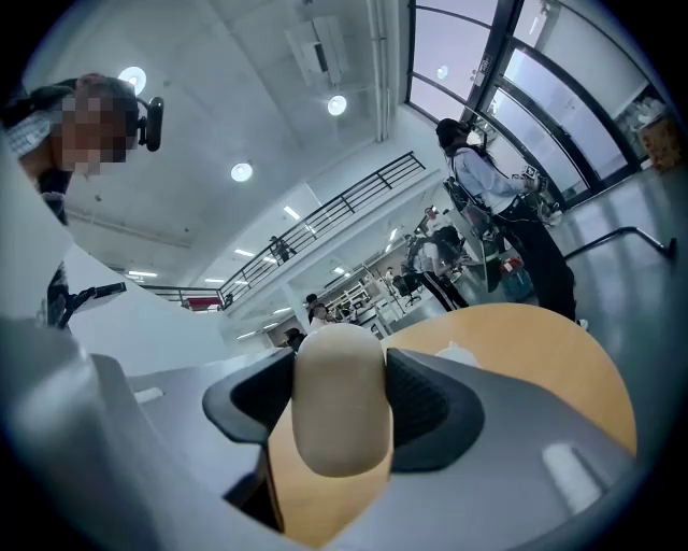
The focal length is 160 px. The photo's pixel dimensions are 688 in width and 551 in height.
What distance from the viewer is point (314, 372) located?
0.259ft

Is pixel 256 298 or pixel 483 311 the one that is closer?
pixel 483 311

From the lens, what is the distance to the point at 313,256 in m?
3.88

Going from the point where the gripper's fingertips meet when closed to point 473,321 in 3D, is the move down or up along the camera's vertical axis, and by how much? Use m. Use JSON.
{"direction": "down", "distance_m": 0.083}

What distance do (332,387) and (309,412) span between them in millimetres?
21

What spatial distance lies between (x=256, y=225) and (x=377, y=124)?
4494 mm

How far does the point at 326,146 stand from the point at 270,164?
1.60 metres

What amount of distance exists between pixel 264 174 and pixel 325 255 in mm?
2713

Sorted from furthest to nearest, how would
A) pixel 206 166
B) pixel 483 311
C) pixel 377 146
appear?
1. pixel 377 146
2. pixel 206 166
3. pixel 483 311

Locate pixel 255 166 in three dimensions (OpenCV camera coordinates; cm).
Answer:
(-220.8, -268.1, 337.2)

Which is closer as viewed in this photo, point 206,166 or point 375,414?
point 375,414

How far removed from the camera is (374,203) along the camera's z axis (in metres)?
3.62

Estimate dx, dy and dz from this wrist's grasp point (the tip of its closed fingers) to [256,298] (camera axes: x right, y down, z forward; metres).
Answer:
(-2.353, 0.663, 3.987)

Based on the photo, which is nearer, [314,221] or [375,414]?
[375,414]

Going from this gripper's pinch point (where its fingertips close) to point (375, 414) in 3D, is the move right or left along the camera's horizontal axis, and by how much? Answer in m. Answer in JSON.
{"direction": "right", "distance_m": 0.025}

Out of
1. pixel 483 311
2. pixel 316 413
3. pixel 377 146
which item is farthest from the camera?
pixel 377 146

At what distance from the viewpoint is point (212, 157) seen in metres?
2.62

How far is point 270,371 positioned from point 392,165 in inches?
195.37

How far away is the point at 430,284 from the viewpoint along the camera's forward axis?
1.60 meters

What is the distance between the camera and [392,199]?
3613 mm

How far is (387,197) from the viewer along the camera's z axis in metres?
3.57

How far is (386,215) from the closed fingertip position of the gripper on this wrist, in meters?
4.04

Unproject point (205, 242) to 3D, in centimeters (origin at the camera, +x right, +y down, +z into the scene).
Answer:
(-411.7, -89.5, 398.5)

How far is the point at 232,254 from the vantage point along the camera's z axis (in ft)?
15.34

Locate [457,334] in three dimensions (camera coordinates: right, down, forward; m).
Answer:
(0.314, 0.169, 0.375)

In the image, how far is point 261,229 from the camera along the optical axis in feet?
15.06

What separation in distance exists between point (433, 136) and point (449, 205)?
1.79m
